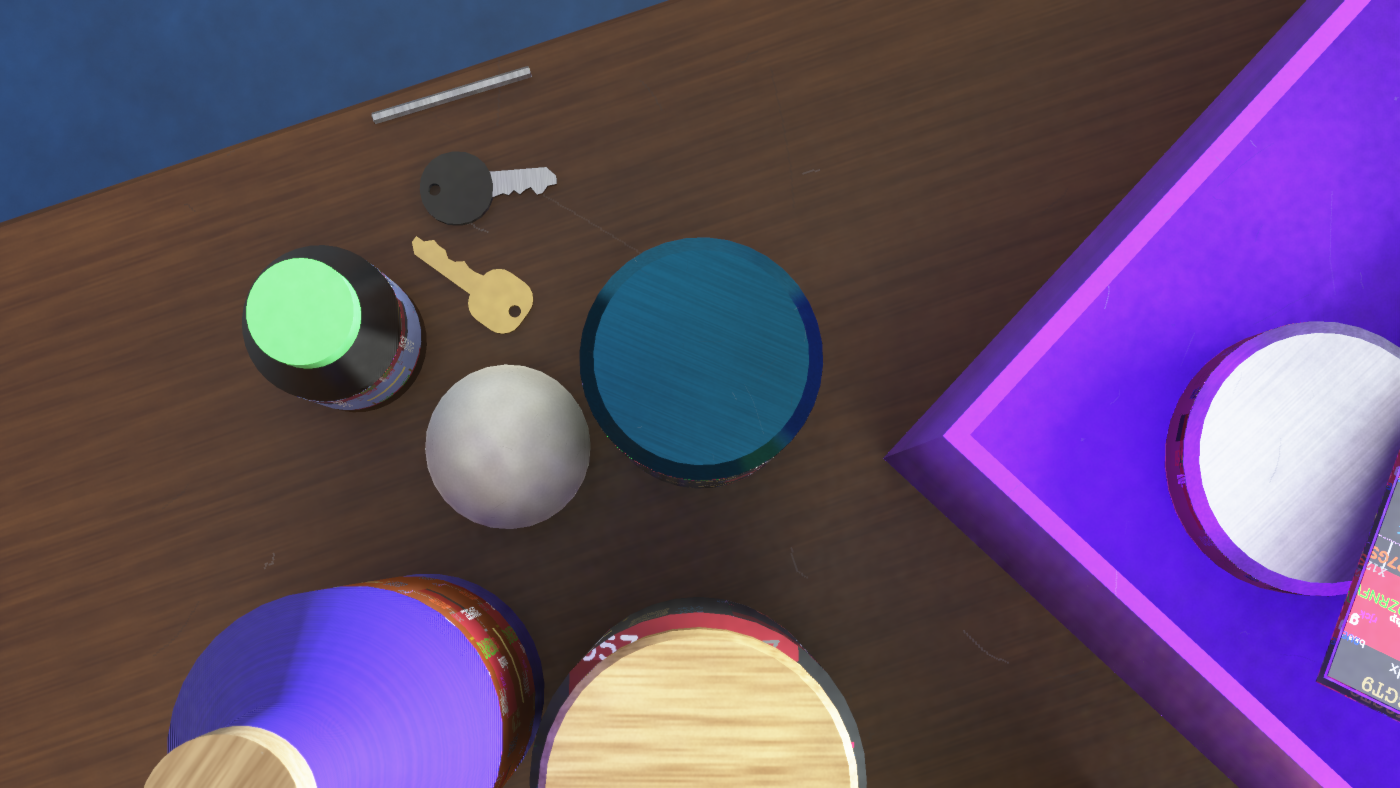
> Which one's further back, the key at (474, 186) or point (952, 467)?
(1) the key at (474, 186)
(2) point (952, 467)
1
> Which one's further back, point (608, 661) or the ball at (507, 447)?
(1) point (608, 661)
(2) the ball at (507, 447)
2
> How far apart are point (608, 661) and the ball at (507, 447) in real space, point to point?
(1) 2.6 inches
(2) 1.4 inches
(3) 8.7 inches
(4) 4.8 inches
4
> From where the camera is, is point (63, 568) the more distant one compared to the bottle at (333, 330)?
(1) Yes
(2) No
1
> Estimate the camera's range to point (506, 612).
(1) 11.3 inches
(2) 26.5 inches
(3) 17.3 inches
2
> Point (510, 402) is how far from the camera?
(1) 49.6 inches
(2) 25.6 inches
2
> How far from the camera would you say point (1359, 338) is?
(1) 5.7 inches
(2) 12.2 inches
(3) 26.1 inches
3
